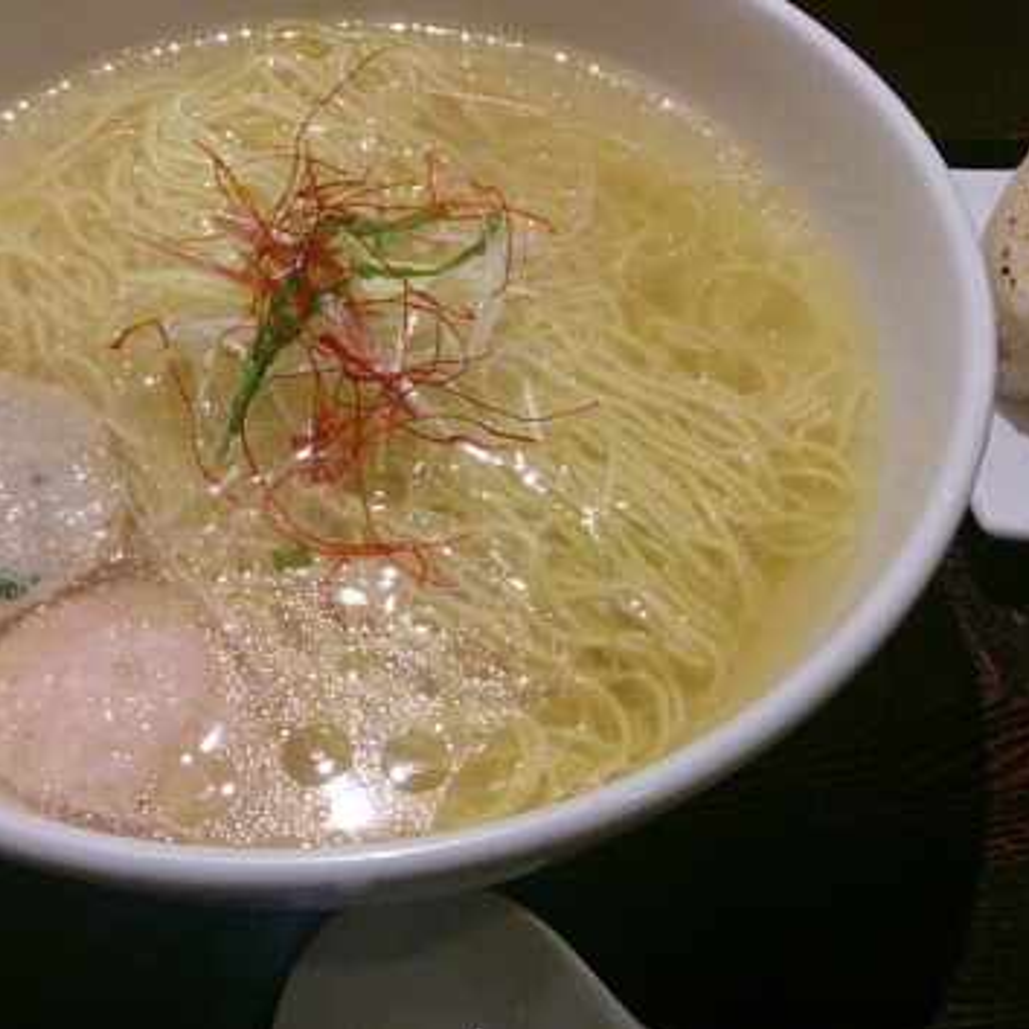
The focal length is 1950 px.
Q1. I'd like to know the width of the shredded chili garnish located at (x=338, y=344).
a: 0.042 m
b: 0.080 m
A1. b

